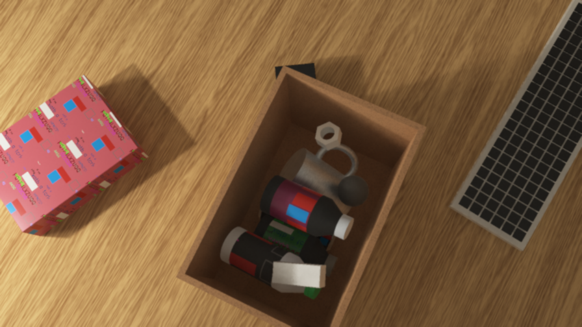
Q: Distance from camera: which is greater, pixel [547, 39] or pixel [231, 172]?
A: pixel [547, 39]
Q: Between the keyboard located at [530, 142] and the bottle located at [260, 259], which is nearer the lens?
A: the bottle
Q: Depth estimate for the box located at [299, 274], please. Round it.
A: 70 cm
Q: What distance is pixel [366, 139] from the camera at? Round it.
A: 84 cm
Q: camera to pixel [486, 276] distance pls
Round it.
A: 87 cm
Q: How much larger is the depth of pixel [512, 154] than that of pixel [264, 250]? Round it.
A: 15 cm
